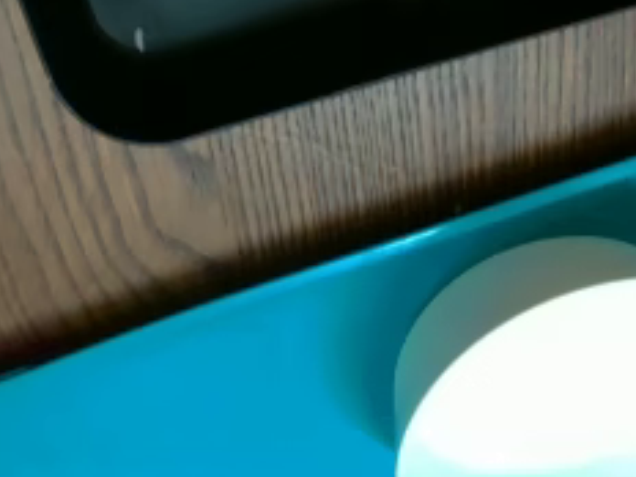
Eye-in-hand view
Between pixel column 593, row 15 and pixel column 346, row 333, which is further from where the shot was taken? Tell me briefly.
Pixel column 346, row 333.
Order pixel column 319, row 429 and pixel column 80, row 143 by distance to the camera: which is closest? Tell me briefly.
Pixel column 80, row 143, I think.
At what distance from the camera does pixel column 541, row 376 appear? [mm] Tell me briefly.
The camera is 313 mm from pixel column 541, row 376.
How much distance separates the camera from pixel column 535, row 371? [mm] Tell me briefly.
About 312 mm from the camera.
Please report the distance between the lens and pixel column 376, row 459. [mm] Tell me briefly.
Pixel column 376, row 459 sits about 330 mm away.
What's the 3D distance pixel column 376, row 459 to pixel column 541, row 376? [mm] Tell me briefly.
It comes to 64 mm.
